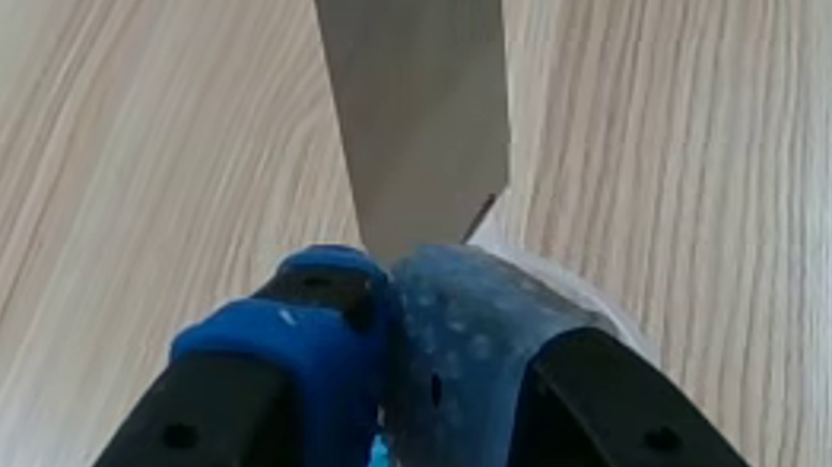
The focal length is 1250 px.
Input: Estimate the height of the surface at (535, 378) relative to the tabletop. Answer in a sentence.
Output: Its height is 8.7 inches.
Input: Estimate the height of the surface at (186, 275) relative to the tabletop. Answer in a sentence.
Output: It's 0.0 inches up.
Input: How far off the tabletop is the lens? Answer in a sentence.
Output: The camera is at 12.1 inches.
